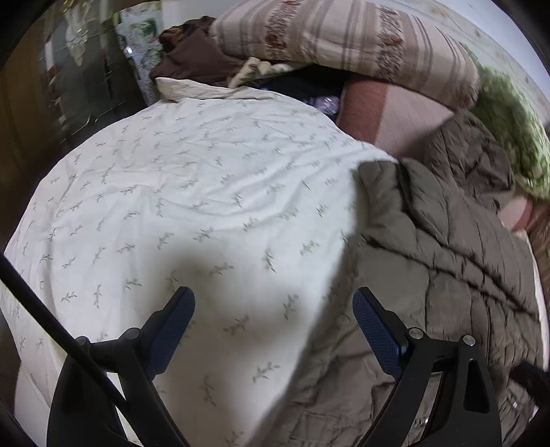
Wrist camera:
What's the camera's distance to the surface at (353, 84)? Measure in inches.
~17.5 in.
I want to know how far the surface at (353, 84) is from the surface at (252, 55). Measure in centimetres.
~29.6 cm.
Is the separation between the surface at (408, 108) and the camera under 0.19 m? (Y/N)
N.
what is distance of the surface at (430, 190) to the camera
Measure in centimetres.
~20.3 cm.
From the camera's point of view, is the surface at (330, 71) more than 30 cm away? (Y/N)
Y.
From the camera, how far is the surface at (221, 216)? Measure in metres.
~0.260 m.
